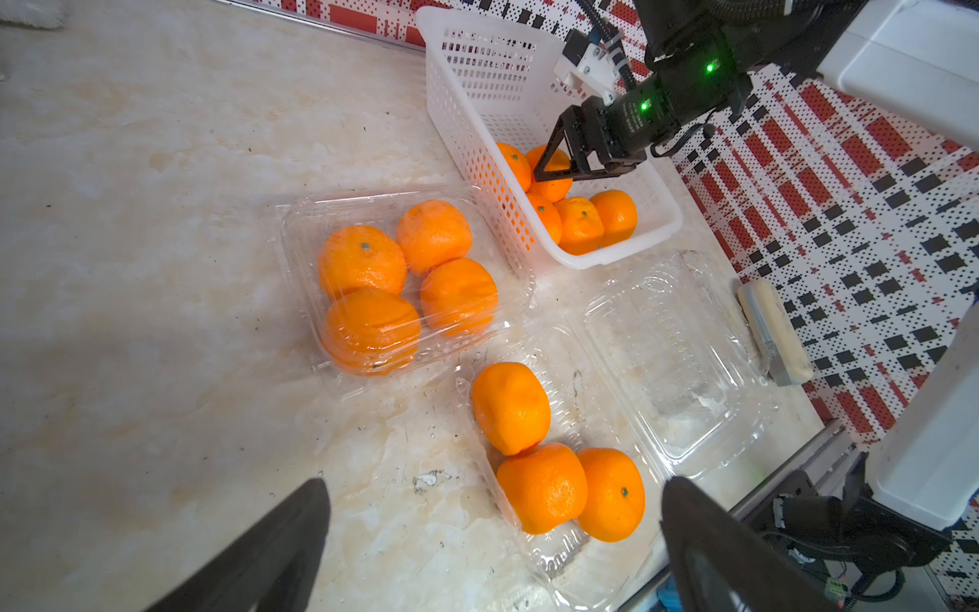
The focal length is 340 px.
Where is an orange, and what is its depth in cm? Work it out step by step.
Pixel: (511, 404)
Opposite edges: (478, 423), (543, 389)
Apparent span = sqrt((543 - 478)^2 + (423 - 389)^2) = 73 px
True span ≈ 6.1 cm
Distance from the camera = focal length * true span / apparent span = 340 * 6.1 / 73 = 28.4 cm
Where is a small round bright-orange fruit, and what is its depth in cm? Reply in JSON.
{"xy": [610, 519], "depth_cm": 29.4}
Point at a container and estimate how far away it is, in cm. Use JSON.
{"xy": [311, 218], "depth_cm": 34.1}
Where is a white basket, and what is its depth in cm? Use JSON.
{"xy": [497, 96], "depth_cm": 54.4}
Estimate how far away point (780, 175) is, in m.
0.650
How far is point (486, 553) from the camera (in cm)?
28.5
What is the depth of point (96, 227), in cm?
26.1
